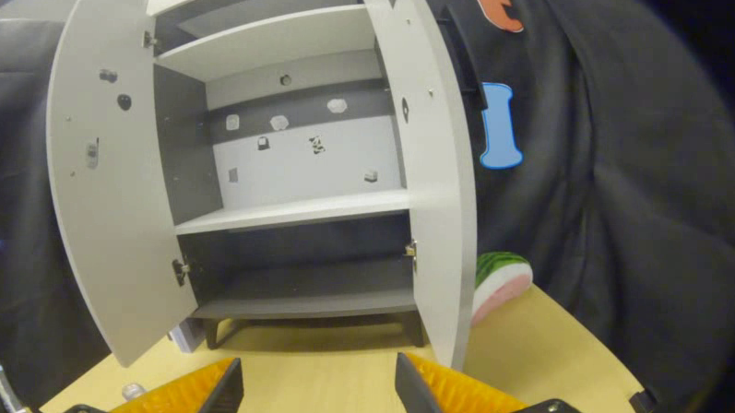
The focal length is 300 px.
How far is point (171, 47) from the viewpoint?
0.519 metres

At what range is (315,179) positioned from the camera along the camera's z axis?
2.528ft

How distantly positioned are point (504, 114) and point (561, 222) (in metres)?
0.464

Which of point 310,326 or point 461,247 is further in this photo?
point 310,326

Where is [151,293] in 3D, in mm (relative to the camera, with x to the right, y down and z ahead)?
(-396, 177, 418)

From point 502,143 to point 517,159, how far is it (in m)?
0.078

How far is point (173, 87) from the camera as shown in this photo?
21.43 inches

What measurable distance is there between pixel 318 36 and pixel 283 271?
720 millimetres

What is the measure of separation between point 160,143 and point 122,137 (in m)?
0.121

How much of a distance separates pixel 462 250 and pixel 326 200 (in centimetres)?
42.4

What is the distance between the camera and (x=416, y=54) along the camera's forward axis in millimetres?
281

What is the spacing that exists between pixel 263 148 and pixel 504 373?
0.831m

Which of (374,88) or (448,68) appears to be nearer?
(448,68)

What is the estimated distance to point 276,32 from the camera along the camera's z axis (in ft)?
1.707

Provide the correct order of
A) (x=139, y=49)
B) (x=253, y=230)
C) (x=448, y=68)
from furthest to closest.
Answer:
(x=253, y=230)
(x=139, y=49)
(x=448, y=68)

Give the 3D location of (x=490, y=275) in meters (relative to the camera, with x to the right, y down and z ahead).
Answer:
(0.306, 0.178, 0.664)

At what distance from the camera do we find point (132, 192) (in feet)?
1.323

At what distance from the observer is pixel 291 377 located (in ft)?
1.648

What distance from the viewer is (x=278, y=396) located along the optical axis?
44.0cm

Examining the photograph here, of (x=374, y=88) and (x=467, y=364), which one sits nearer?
(x=467, y=364)

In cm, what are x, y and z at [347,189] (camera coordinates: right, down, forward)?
(-5.2, -5.1, 77.7)

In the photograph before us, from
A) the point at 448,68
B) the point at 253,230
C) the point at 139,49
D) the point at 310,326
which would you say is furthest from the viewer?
the point at 253,230

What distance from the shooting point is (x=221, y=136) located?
73.8 cm
